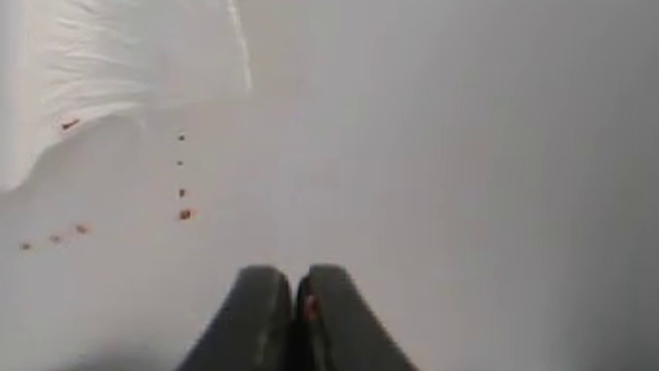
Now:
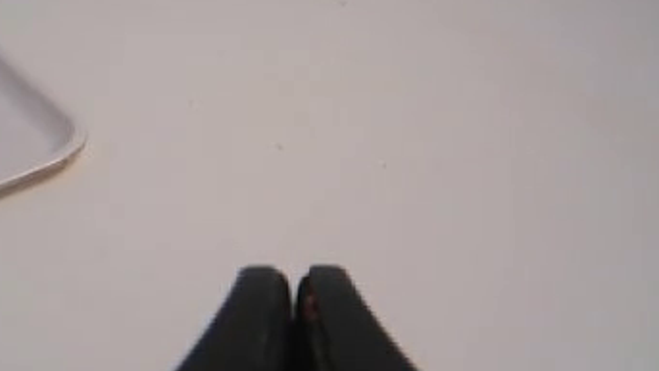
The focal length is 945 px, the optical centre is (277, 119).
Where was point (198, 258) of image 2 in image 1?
out of view
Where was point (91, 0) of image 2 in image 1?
out of view
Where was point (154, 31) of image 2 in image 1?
out of view
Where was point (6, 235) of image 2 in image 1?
out of view
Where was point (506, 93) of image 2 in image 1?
out of view
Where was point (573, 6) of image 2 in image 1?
out of view
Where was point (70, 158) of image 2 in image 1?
out of view
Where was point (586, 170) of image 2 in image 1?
out of view
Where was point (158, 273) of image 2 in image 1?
out of view
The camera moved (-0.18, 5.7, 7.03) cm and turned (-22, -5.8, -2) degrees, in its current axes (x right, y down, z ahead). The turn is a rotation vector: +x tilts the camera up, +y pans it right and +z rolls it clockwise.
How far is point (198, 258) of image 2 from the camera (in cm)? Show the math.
Match in image 1: out of view, so can't triangulate
Depth ≈ 40.0 cm
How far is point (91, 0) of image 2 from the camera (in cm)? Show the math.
Match in image 1: out of view, so can't triangulate
Depth ≈ 59.9 cm
